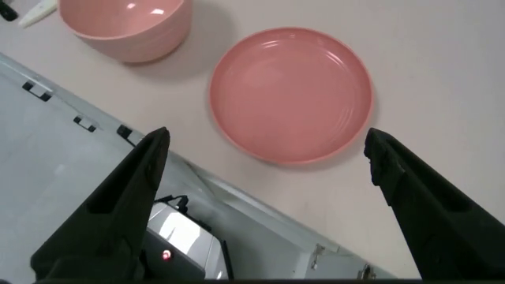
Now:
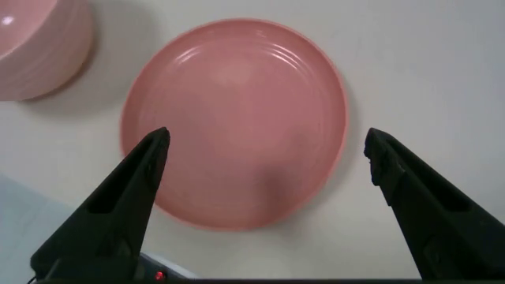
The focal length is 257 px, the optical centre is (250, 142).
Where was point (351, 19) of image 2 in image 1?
[383, 43]
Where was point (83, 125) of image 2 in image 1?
[174, 87]
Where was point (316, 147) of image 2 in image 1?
[350, 125]
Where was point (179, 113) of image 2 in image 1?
[250, 89]
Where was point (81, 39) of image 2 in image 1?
[188, 25]
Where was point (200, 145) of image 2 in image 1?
[264, 114]
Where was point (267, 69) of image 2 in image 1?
[319, 67]
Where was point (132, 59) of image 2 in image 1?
[215, 47]
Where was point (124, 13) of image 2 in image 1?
[210, 13]
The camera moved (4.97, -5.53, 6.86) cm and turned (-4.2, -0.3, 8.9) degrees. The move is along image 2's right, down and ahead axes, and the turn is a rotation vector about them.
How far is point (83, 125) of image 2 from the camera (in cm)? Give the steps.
Match in image 1: (174, 87)
Lens distortion: small
Corrected for the turn = (174, 87) rotated by (4.2, 0.3, -8.9) degrees = (165, 80)
Shift in x = 165 - 83 = 82 px
Pixels from centre = 165 - 250 = -85 px
Depth = (focal length · move right - pixels from centre · move ahead) / shift = (257 · 4.97 - (-85) · 6.86) / 82 = (1277.29 - (-583.1)) / 82 = 1860.39 / 82 = 22.7 cm
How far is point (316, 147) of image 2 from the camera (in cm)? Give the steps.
Match in image 1: (350, 125)
Lens distortion: small
Corrected for the turn = (350, 125) rotated by (4.2, 0.3, -8.9) degrees = (347, 90)
Shift in y = 90 - 147 = -57 px
Pixels from centre = 90 - 142 = -52 px
Depth = (focal length · move down - pixels from centre · move ahead) / shift = (257 · (-5.53) - (-52) · 6.86) / (-57) = (-1421.21 - (-356.72)) / (-57) = -1064.49 / (-57) = 18.7 cm
